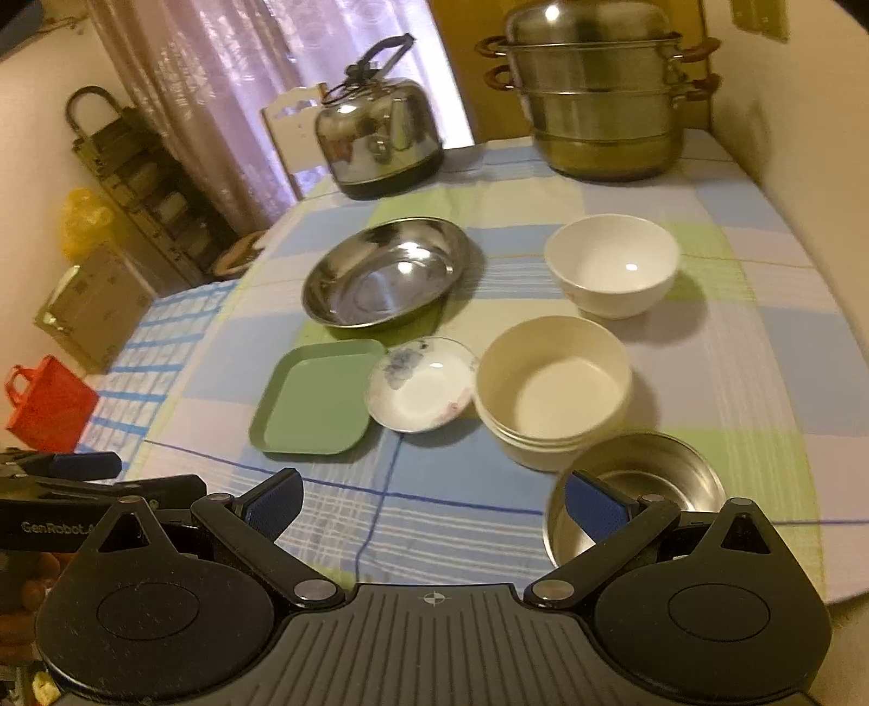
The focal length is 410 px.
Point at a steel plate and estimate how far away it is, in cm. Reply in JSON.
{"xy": [387, 271], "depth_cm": 50.3}
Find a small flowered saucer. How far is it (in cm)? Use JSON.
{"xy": [421, 383], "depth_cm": 37.2}
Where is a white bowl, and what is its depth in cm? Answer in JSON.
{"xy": [612, 264], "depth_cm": 35.5}
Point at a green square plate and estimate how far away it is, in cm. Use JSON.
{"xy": [318, 397], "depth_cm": 40.5}
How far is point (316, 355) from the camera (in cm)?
44.5
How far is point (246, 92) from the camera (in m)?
1.38
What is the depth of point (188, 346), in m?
1.11
